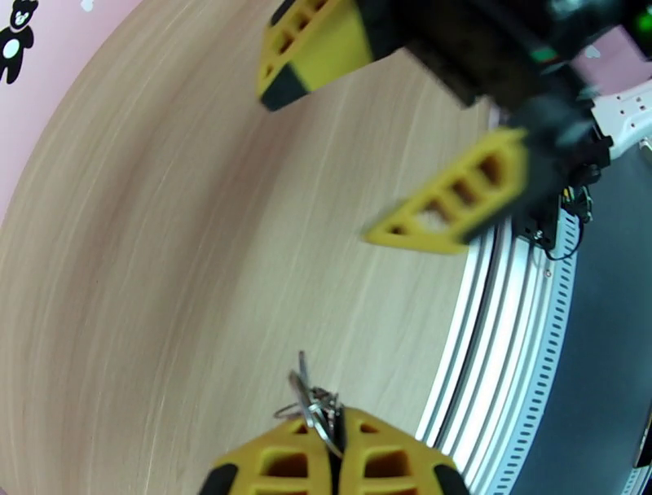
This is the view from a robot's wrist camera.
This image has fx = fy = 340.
Between the point at (554, 39) and the point at (249, 259), the greater distance from the camera belongs to the point at (249, 259).
Between the point at (162, 427) and the point at (604, 302), the greater distance from the camera belongs to the point at (604, 302).
The estimated depth of the point at (407, 260) from the camera is 36.4 centimeters.
Judging by eye, the point at (315, 256) is 36.1 centimeters from the camera.
